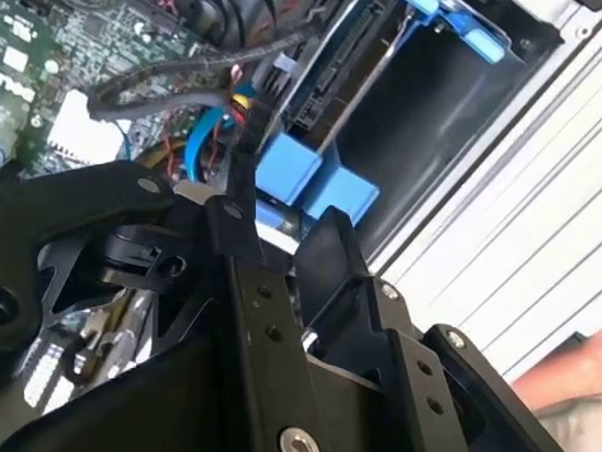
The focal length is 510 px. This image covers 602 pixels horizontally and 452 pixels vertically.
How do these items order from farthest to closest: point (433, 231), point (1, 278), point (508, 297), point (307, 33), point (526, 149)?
point (508, 297), point (433, 231), point (526, 149), point (307, 33), point (1, 278)

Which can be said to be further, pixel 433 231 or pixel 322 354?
pixel 433 231

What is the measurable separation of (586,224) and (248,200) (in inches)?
14.54

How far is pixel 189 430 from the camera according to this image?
69 millimetres

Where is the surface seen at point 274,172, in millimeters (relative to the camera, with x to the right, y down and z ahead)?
(-11, -22, 210)

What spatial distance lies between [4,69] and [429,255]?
13.42 inches

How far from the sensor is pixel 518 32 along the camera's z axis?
0.19m

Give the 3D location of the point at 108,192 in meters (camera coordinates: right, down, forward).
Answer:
(-0.038, -0.007, 0.098)

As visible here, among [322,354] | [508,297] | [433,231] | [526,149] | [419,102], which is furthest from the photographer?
[508,297]

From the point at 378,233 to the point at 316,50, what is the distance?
0.280 feet

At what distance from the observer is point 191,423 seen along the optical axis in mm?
70

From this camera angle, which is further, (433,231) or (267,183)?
(433,231)

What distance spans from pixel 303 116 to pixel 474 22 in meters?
0.07

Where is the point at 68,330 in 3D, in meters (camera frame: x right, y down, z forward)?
(-0.197, 0.088, 0.413)

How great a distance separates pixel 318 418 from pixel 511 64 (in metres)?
0.18

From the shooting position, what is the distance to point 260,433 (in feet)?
0.21

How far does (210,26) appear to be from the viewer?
0.31 m

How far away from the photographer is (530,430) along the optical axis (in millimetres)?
100

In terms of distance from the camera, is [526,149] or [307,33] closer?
[307,33]

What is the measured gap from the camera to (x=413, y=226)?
215mm

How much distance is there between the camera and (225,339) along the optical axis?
8.1 centimetres

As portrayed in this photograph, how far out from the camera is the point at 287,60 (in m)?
0.24

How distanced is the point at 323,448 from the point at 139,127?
30.3 cm
